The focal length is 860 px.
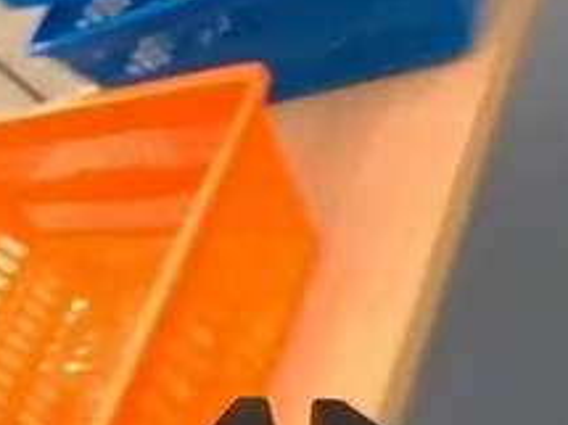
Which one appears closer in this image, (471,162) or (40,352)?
(471,162)

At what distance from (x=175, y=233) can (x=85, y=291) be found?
0.156 feet

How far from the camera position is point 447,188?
0.234 meters

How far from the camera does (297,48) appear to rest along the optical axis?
26.5cm

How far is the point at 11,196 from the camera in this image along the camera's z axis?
0.998ft

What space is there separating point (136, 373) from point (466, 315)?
24.3 cm

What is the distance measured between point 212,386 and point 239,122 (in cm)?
6.3

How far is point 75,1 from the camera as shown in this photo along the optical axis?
0.297 m

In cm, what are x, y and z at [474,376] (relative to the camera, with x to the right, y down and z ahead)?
(8.1, 7.1, 36.9)

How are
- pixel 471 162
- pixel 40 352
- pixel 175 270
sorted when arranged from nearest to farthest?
pixel 175 270
pixel 471 162
pixel 40 352

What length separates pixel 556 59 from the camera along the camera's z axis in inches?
18.00

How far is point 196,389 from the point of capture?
0.196m

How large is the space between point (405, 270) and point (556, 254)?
184 mm

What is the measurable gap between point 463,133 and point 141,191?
99 mm

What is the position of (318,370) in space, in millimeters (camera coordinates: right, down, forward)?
(8, 41, 218)

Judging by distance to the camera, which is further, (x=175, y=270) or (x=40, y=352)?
(x=40, y=352)

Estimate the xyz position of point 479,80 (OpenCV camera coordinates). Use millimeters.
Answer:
(55, -37, 252)

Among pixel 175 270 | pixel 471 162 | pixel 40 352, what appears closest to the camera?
pixel 175 270

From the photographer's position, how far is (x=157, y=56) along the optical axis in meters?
0.282

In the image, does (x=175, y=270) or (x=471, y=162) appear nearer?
(x=175, y=270)

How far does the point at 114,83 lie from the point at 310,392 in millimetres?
140

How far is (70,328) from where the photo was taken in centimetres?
30.2

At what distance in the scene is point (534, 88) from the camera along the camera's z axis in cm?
45.4
